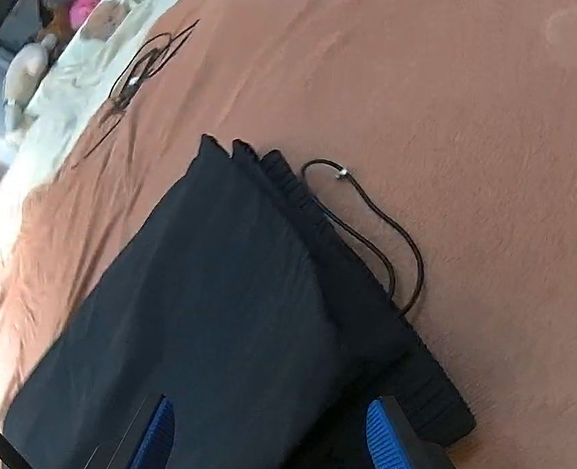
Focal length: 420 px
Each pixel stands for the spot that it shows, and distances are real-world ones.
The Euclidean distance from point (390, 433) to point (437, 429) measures 3 in.
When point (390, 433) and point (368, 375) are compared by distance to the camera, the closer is point (390, 433).
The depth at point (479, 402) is 6 in.
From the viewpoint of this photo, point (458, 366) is 7 in away.
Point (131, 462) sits 3 in from the camera.
